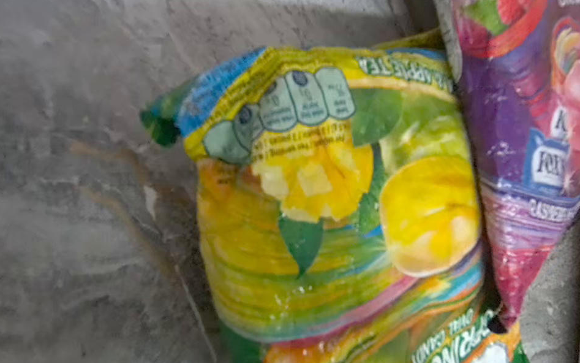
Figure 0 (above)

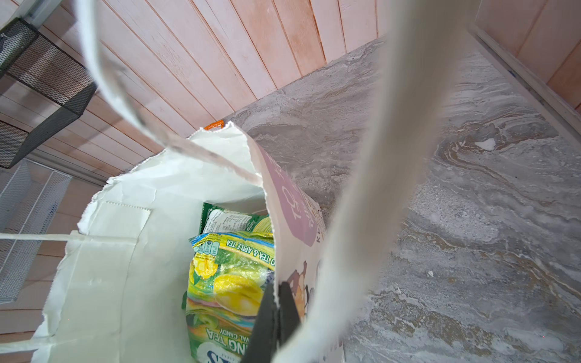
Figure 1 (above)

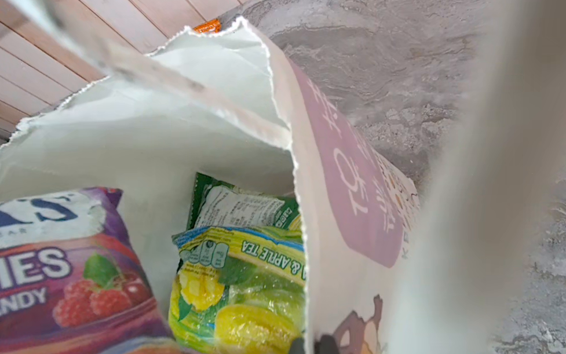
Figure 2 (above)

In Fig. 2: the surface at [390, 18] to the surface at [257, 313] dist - 36.8 cm
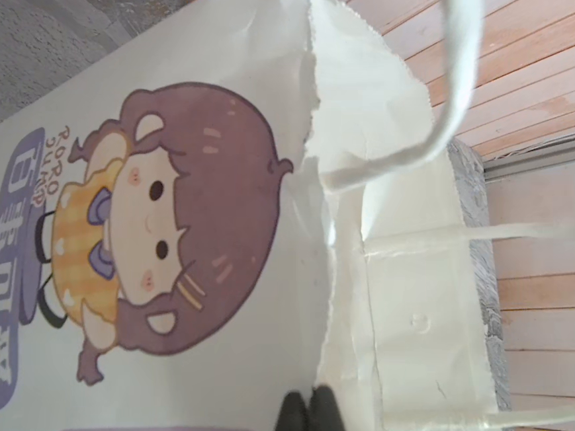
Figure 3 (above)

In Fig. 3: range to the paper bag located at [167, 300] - 11.2 cm
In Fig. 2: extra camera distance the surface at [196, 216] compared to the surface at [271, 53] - 15.6 cm
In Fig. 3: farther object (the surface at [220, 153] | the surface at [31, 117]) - the surface at [31, 117]
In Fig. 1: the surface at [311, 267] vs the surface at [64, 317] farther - the surface at [64, 317]
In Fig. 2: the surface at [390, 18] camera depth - 44.3 cm
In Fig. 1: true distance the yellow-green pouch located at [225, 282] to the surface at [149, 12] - 50.3 cm
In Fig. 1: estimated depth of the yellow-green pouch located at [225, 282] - 19.7 cm
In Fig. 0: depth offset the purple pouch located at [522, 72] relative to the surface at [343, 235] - 2.4 cm
